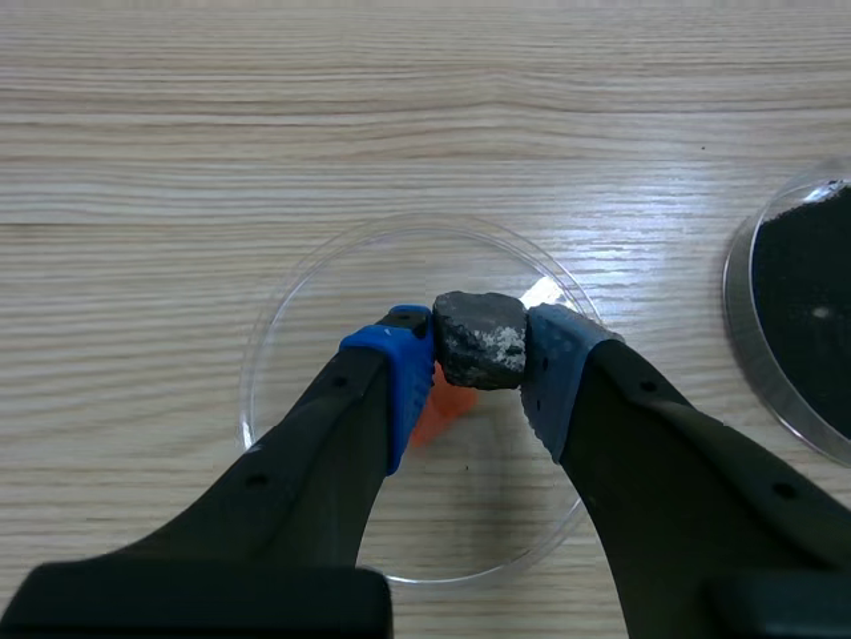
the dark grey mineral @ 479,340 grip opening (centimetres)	2
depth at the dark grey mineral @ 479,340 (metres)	0.13
